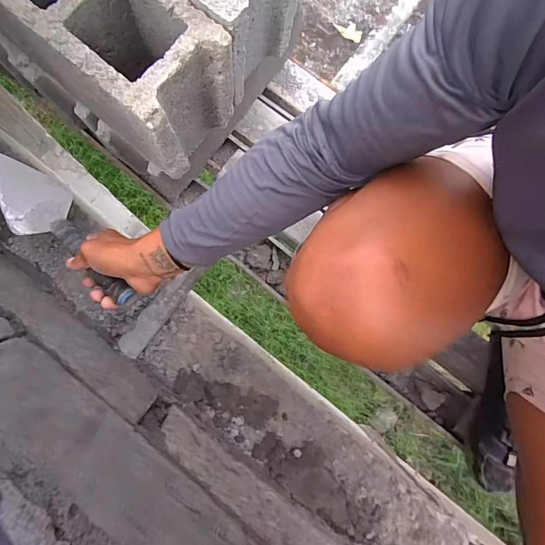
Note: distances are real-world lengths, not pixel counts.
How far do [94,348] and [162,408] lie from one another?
151 millimetres

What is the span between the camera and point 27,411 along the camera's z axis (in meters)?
0.367

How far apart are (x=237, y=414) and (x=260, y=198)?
51.1cm

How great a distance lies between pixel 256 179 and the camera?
0.395m

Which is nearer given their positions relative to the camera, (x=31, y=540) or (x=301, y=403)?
(x=31, y=540)

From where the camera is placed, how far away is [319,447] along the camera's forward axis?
79.0 cm

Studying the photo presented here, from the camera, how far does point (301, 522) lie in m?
0.680

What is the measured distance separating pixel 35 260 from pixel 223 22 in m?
0.612

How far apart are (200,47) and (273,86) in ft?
1.390

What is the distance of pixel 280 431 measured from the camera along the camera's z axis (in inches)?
30.97

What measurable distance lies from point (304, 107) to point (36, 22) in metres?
0.517

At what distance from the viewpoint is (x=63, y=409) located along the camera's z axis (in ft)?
1.360

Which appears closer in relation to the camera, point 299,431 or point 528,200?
point 528,200

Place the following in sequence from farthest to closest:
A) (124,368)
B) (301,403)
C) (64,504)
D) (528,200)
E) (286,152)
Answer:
(301,403)
(124,368)
(286,152)
(64,504)
(528,200)

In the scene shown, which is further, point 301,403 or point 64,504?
point 301,403

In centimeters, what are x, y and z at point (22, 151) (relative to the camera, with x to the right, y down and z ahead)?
(-75.2, -36.6, 107.2)

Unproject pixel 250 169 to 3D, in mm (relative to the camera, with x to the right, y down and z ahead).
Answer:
(-24, -109, 397)

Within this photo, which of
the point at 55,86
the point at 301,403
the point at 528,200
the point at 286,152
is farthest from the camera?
the point at 301,403

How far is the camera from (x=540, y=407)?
0.456m

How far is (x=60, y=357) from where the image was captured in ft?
1.696

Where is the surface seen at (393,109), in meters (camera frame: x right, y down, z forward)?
(0.086, -0.118, 0.273)

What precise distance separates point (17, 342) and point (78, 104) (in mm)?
325

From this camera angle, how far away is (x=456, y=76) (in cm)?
22.9
